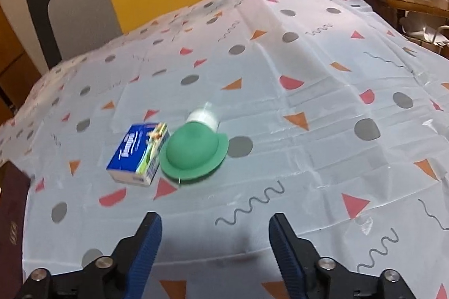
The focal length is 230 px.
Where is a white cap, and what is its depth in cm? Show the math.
Pixel: (202, 115)
Edges: (190, 113), (219, 123)
Span in pixels = √((219 − 190)² + (123 − 113)²) = 31 px
Actual span ≈ 3.3 cm
Distance = focal length × actual span / span in pixels = 230 × 3.3 / 31 = 24.5 cm
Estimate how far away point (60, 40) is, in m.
0.838
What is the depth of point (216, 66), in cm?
36.6
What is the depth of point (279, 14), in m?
0.376
